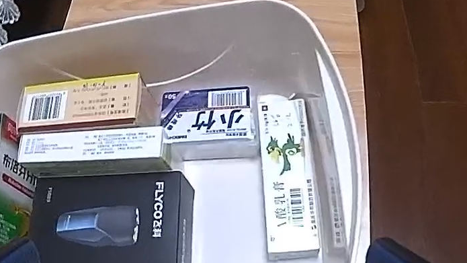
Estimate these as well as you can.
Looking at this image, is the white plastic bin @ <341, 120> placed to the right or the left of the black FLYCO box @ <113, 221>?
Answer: Right
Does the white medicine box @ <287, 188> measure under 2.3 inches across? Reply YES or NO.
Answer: YES
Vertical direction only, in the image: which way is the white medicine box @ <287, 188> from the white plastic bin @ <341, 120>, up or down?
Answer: Down
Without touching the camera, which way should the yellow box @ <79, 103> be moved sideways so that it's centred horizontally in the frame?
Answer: Right
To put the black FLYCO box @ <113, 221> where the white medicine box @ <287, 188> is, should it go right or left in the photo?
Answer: Right
